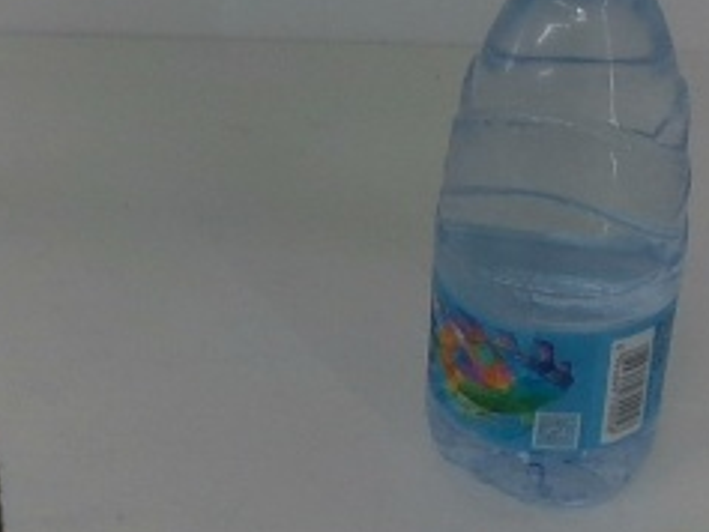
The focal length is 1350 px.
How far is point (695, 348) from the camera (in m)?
0.448
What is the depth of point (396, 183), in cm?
54.0
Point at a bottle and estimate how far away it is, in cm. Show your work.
Pixel: (566, 165)
Opposite edges: (443, 178), (687, 199)
Size in the image = sqrt((687 - 443)^2 + (199 - 178)^2) = 245 px
Real size ≈ 6.1 cm
Depth = focal length * real size / size in the image = 1350 * 6.1 / 245 = 33.6 cm
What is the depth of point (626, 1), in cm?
30.9
